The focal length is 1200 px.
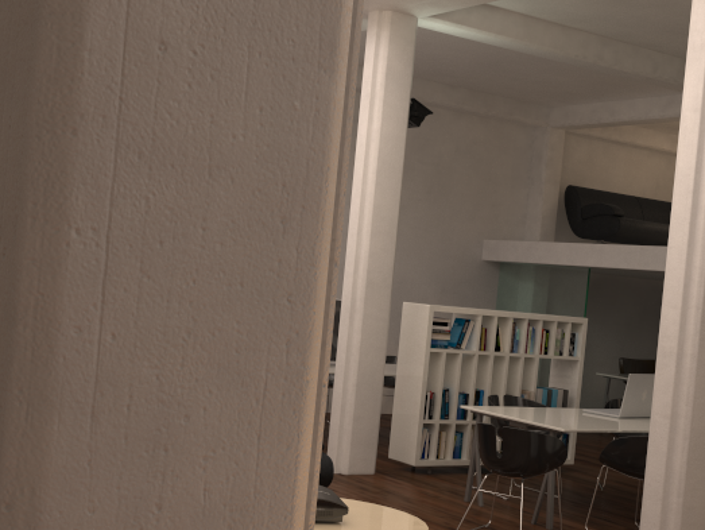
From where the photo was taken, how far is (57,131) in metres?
1.42

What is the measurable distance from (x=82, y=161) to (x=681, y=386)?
799cm

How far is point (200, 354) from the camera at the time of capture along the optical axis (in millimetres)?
1500

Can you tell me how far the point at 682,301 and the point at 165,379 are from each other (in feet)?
25.7

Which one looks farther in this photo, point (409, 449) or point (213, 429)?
point (409, 449)

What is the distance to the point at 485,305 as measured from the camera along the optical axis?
20143 millimetres

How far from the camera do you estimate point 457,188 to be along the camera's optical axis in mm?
19727

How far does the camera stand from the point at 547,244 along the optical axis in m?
18.6

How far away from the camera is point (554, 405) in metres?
14.2

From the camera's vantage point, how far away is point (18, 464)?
1.41m

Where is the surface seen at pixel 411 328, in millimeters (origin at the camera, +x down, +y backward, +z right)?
(715, -13433, 670)

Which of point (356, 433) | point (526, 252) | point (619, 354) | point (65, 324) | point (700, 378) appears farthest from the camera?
point (619, 354)

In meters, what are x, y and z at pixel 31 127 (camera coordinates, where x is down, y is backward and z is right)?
(-0.16, -1.42, -0.37)

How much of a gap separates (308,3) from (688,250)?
7.72 meters

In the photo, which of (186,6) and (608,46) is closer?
(186,6)

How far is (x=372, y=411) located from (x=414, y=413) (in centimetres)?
55

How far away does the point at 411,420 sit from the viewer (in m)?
13.3

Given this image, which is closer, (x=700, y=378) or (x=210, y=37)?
(x=210, y=37)

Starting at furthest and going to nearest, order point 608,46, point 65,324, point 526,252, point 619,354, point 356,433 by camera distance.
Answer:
1. point 619,354
2. point 526,252
3. point 608,46
4. point 356,433
5. point 65,324

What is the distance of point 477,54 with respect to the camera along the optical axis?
53.8ft

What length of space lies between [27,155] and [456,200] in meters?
18.4

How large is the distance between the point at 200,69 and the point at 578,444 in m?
16.5

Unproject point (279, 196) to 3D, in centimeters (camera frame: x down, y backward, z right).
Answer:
(-9, -155, -9)
